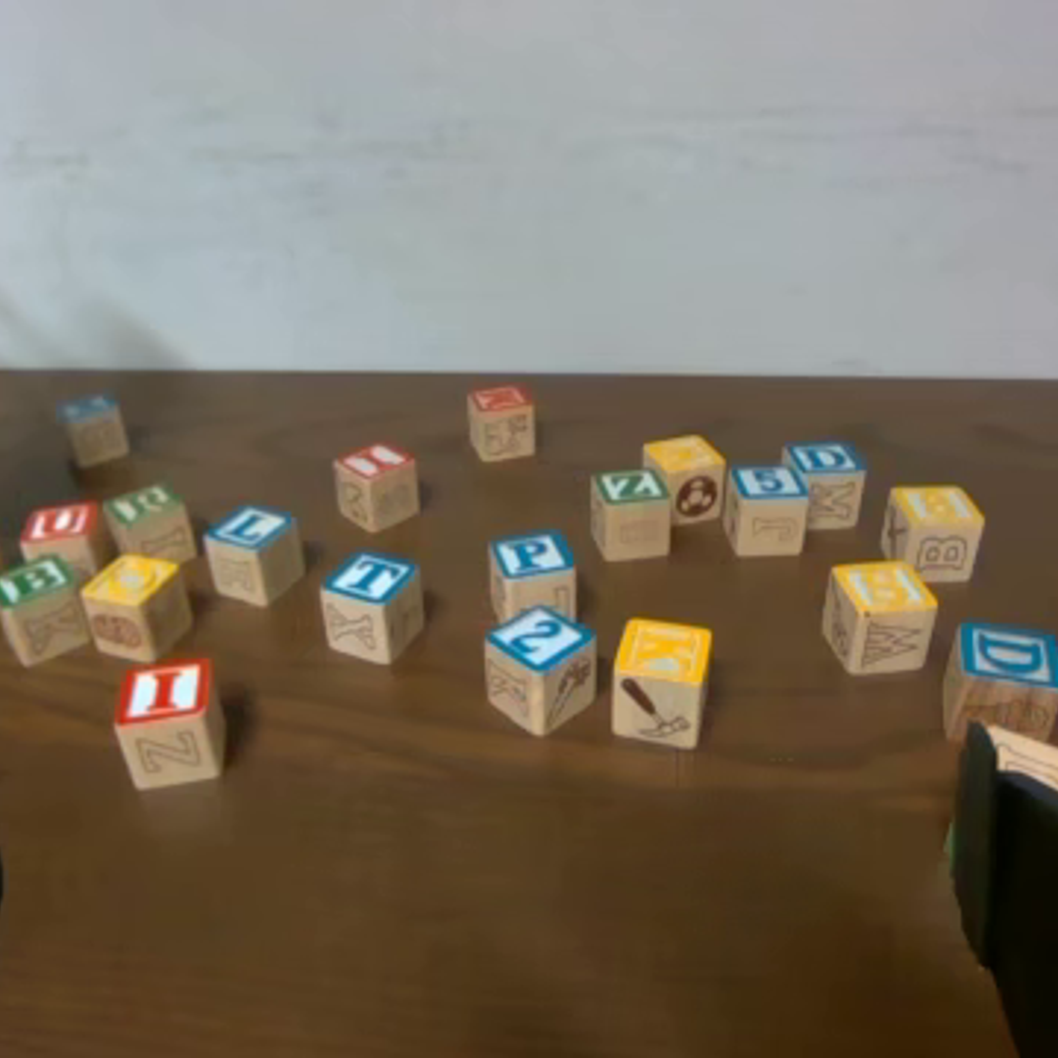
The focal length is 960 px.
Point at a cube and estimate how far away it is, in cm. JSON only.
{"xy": [880, 603], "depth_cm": 35.1}
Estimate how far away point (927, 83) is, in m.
0.507
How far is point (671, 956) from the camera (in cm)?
26.6
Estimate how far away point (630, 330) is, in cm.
60.1
